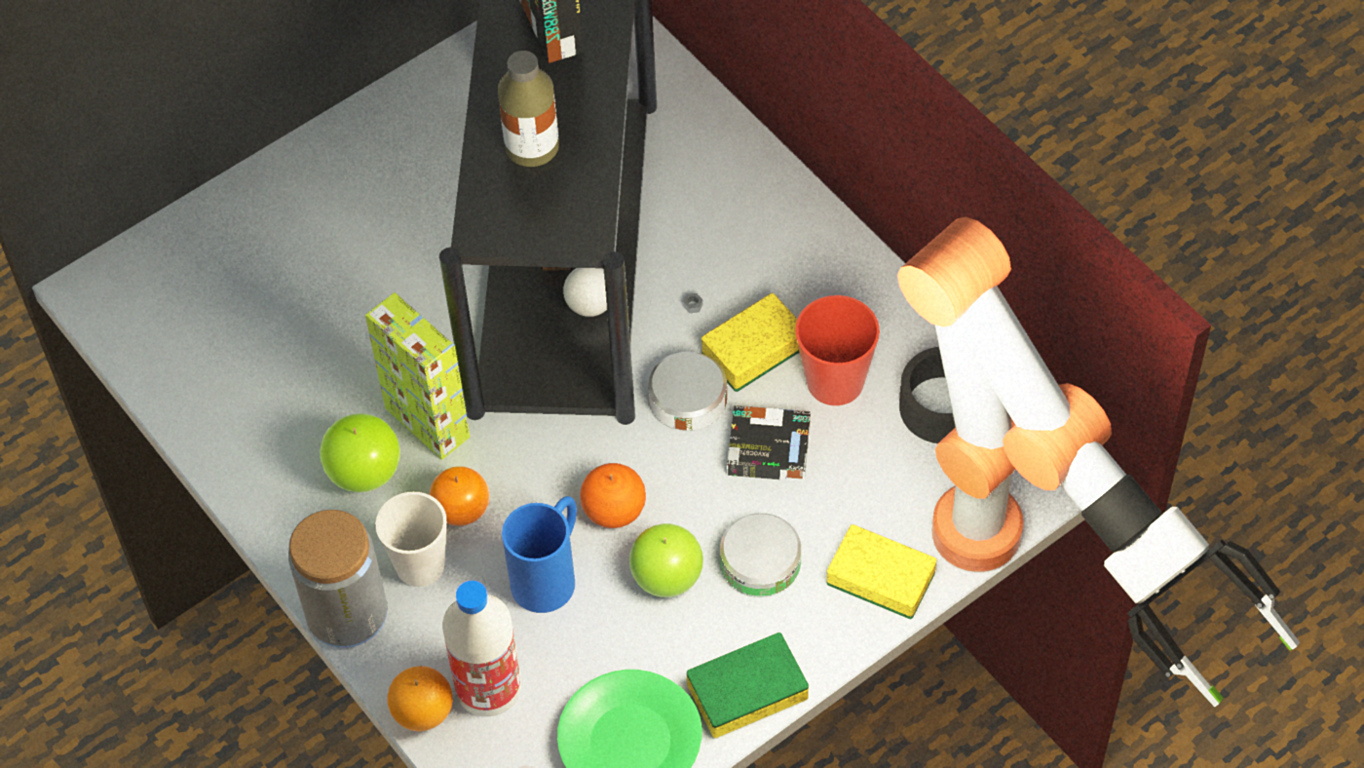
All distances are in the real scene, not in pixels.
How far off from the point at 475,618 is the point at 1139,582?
64.1 cm

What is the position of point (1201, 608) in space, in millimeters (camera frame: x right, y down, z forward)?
(712, 308, 3771)

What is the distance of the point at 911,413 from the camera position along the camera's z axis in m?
2.945

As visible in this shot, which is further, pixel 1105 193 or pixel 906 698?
pixel 1105 193

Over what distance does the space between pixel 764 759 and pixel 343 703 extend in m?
0.575

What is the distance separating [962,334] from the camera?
8.513 ft

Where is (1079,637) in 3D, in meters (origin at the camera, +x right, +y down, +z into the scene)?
(0.492, 0.314, 3.406)

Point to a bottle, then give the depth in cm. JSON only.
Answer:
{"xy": [528, 111], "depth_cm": 273.6}

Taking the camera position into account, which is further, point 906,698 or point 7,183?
point 906,698

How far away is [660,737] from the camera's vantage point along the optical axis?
2781mm

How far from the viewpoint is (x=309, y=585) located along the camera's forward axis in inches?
107.87

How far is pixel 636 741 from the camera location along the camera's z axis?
278.0 cm

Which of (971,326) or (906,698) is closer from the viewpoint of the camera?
(971,326)

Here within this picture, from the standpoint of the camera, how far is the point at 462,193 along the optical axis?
2795 millimetres

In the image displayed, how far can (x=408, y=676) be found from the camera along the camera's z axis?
2.764 meters

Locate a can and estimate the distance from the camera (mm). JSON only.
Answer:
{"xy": [760, 555], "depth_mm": 2856}

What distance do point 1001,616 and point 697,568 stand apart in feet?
2.796

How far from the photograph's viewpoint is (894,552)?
9.379 feet

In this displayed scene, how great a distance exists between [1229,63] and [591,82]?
171.0 cm
